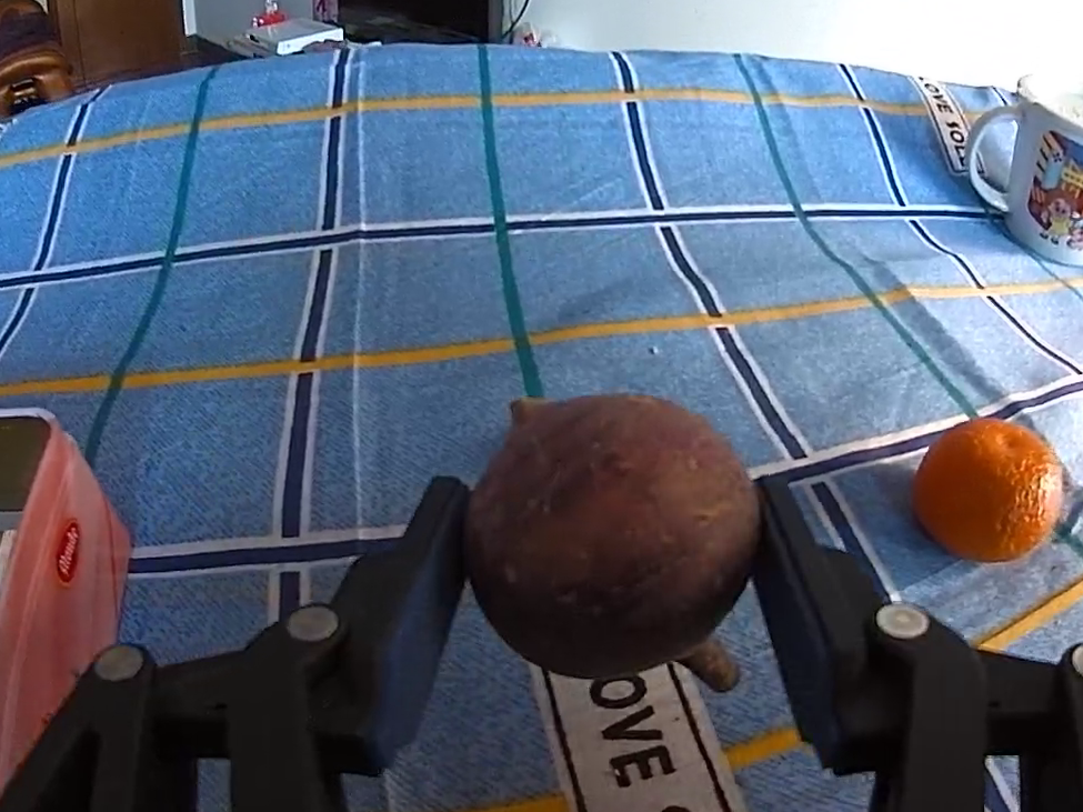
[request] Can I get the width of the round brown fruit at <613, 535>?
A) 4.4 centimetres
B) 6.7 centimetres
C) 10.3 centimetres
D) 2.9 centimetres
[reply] A)
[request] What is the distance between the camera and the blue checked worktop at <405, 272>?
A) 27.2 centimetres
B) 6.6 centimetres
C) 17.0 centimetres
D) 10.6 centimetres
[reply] A)
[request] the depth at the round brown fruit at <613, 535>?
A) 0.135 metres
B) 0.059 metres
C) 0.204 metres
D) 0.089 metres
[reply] D)
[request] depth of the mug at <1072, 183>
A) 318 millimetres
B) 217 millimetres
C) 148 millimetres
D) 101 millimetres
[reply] A)
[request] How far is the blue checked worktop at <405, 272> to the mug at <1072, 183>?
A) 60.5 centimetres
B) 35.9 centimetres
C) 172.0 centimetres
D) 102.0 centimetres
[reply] B)
